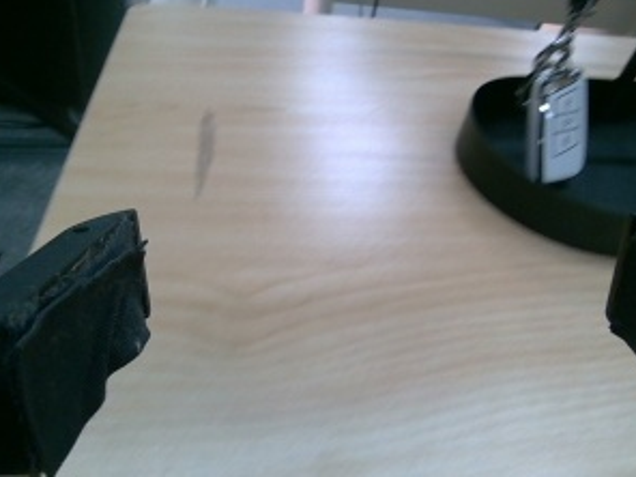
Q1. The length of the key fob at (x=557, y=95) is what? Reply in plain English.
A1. Around 0.068 meters long.

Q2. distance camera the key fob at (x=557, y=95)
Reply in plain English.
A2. Its depth is about 0.276 meters.

